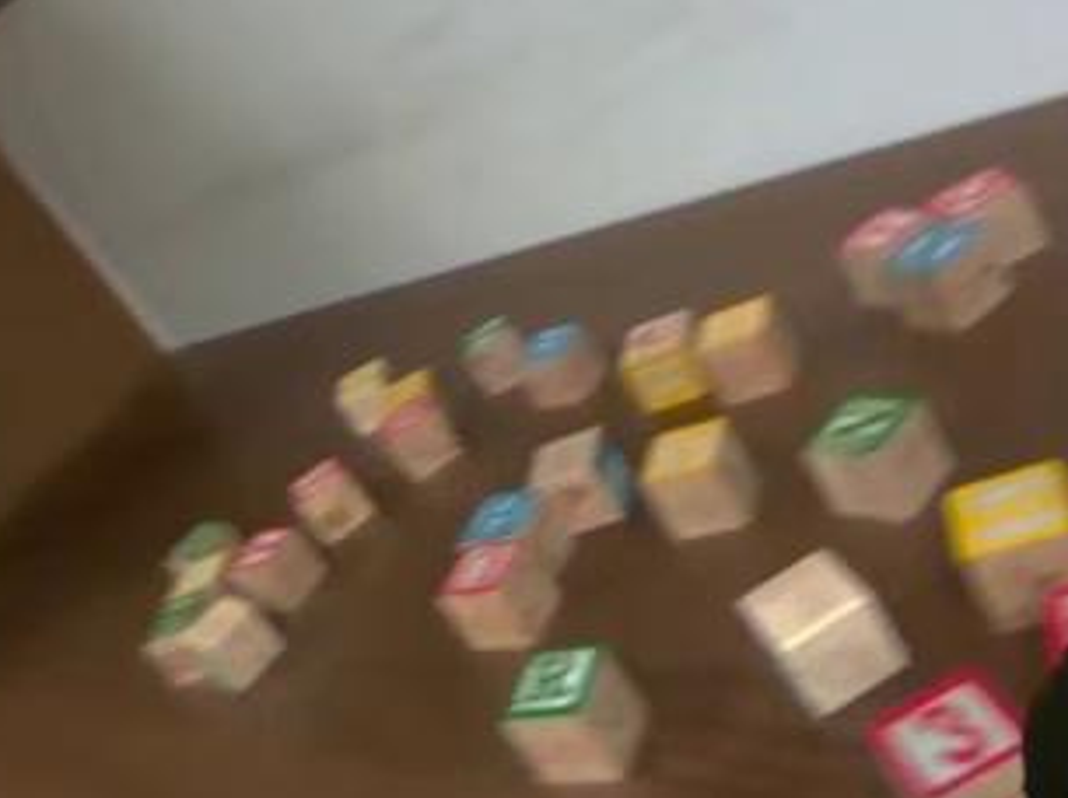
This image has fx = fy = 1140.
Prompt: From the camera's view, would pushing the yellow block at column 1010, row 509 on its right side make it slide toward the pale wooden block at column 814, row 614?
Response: yes

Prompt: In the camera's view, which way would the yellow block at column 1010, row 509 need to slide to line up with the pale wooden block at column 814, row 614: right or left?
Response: left

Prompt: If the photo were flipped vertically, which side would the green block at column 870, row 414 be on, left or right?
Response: right

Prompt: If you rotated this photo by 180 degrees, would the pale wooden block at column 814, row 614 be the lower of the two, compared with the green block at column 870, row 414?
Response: no

